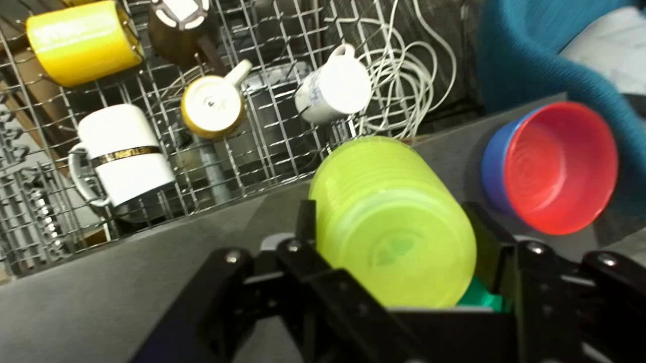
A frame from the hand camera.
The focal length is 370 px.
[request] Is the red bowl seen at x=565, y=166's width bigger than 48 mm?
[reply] yes
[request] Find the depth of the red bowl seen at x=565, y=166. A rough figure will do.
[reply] 38 cm
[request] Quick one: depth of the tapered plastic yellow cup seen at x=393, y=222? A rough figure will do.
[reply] 14 cm
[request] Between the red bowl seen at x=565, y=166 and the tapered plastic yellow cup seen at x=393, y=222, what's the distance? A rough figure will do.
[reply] 34 cm
